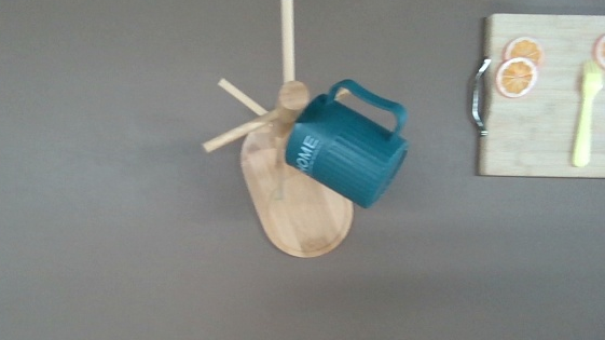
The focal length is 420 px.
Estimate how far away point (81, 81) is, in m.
0.617
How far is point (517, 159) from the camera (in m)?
0.630
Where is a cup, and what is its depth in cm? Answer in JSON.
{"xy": [338, 146], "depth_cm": 38.4}
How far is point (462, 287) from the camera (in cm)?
65.5
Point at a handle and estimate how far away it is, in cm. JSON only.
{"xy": [486, 62], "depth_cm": 62.3}
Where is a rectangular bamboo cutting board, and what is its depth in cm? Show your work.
Location: (530, 138)
Opposite edges: (541, 176), (544, 15)
Size in pixels = sqrt((544 - 541)^2 + (176 - 15)^2) = 161 px
Real size ≈ 23.8 cm
Distance = focal length * real size / size in pixels = 420 * 23.8 / 161 = 62.1 cm
